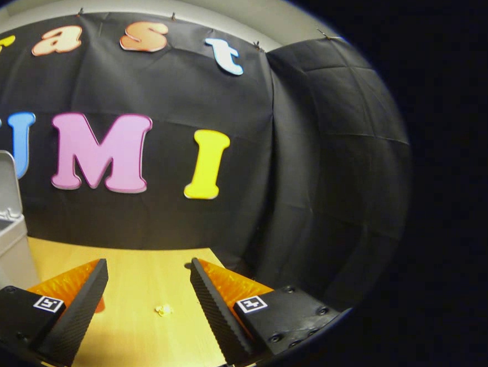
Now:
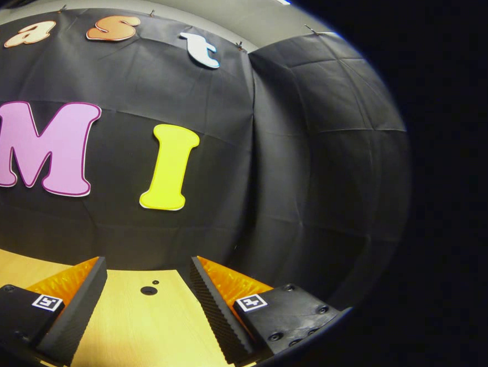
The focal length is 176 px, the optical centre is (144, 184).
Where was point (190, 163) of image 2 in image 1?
[222, 160]
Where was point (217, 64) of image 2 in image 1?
[240, 70]
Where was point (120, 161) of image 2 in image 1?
[169, 162]
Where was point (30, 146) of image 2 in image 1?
[91, 153]
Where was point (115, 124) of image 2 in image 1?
[163, 132]
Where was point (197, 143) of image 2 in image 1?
[228, 144]
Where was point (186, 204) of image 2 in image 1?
[220, 193]
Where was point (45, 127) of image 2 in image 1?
[103, 137]
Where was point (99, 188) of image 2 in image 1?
[152, 184]
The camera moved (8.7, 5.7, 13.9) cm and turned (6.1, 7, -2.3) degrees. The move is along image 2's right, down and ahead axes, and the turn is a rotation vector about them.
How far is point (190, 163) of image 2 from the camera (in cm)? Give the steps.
Same point in image 1: (222, 160)
Lens distortion: too large to triangulate
Estimated depth ≈ 58.6 cm
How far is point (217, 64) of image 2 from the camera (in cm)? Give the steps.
Same point in image 1: (240, 70)
Lens distortion: too large to triangulate
Estimated depth ≈ 56.9 cm
